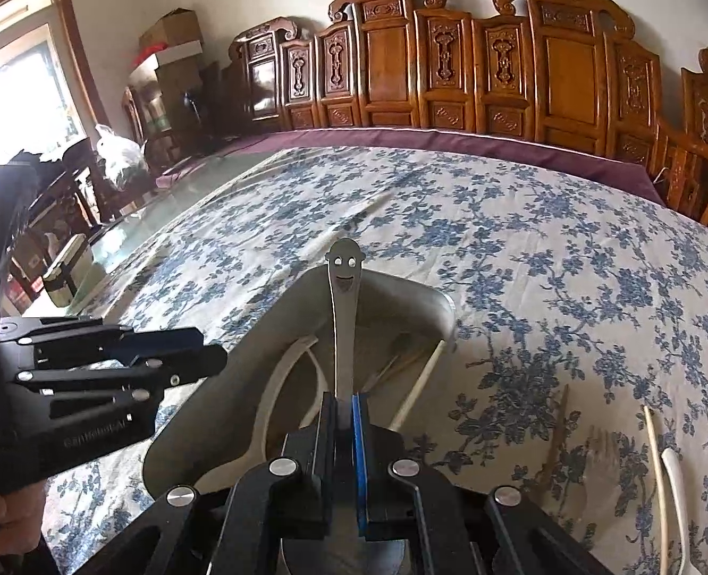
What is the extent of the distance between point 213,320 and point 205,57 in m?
2.055

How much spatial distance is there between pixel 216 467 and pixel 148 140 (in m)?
1.789

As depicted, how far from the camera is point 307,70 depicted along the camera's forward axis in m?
1.301

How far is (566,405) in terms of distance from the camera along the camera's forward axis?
185 mm

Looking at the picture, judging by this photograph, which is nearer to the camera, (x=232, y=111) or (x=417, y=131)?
(x=417, y=131)

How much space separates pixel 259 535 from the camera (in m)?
0.049

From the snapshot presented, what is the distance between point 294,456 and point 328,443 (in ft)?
0.034

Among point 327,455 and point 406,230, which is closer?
point 327,455

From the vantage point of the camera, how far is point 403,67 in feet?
3.528

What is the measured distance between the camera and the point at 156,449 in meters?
0.154

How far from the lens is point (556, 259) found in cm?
30.2

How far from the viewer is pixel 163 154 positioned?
143.8 cm

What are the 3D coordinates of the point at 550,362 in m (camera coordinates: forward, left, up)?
(0.215, -0.152, -0.053)

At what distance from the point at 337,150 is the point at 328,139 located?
23.88 inches

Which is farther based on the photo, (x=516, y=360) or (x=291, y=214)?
(x=291, y=214)

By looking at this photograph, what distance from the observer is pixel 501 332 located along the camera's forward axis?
0.245 m

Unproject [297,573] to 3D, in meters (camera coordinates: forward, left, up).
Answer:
(0.069, 0.016, -0.085)
